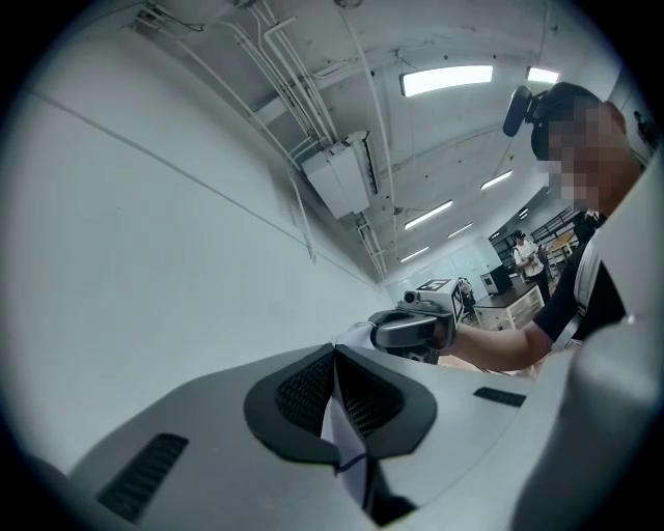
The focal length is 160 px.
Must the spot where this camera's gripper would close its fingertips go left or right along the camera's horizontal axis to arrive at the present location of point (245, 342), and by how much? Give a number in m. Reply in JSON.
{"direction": "left", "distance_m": 0.245}

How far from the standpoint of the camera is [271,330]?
1.573ft

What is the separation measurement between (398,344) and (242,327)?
407 mm

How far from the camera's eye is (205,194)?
17.55 inches

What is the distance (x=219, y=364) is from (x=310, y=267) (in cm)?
79.4

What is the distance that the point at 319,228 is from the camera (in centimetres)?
183.0

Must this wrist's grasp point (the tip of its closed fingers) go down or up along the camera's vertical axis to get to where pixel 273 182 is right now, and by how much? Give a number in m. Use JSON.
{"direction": "up", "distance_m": 0.735}

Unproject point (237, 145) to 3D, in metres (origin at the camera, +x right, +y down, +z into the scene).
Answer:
(-0.640, -0.816, 0.796)

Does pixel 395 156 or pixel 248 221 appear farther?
pixel 395 156

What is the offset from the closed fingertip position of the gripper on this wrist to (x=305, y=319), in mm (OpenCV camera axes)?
(-131, 189, 579)

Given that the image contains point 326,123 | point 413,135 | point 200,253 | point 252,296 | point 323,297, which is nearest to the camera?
point 200,253

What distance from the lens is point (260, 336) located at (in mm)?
429

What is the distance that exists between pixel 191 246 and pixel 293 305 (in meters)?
0.445

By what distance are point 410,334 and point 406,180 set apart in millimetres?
3273

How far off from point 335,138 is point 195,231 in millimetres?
1645

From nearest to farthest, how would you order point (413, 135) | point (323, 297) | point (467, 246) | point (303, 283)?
point (303, 283) < point (323, 297) < point (413, 135) < point (467, 246)

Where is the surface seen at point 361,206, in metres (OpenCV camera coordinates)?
(0.402, -0.836, 2.071)

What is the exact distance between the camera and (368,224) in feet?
8.076

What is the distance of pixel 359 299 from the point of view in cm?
192.4

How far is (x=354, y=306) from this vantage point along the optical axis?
1.552 metres

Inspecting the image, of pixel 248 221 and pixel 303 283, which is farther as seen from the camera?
pixel 303 283

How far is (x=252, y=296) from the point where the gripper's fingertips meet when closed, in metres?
0.458

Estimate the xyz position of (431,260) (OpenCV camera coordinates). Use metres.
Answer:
(3.916, -0.248, 5.629)

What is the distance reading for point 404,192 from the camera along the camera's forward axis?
2898 millimetres

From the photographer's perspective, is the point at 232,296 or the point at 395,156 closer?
the point at 232,296

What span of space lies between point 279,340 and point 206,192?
1.966ft

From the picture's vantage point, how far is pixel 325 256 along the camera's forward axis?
1434mm
